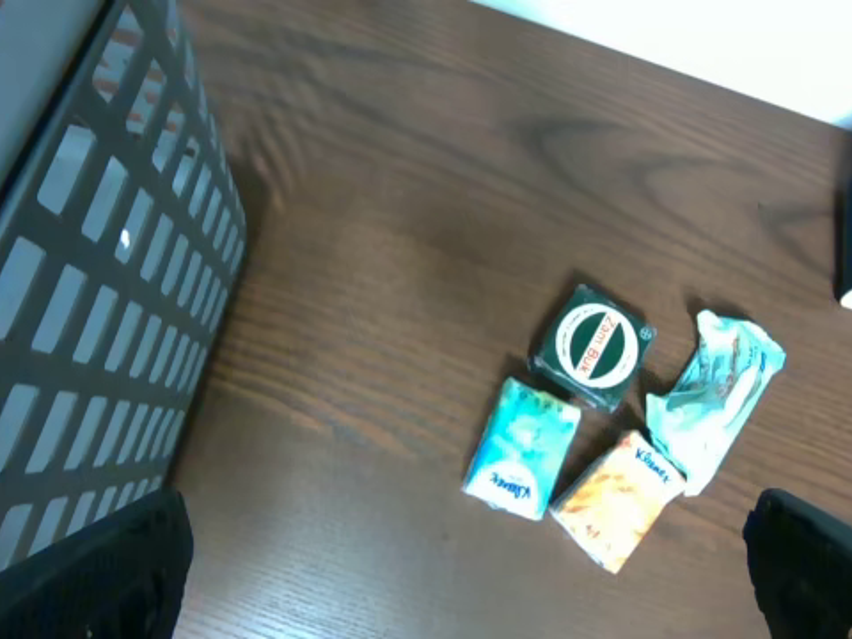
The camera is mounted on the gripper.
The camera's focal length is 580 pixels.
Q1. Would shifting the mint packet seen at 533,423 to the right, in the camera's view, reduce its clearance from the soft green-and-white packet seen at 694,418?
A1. yes

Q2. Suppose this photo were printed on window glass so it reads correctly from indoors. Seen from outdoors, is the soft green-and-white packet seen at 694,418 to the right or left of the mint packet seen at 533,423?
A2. left

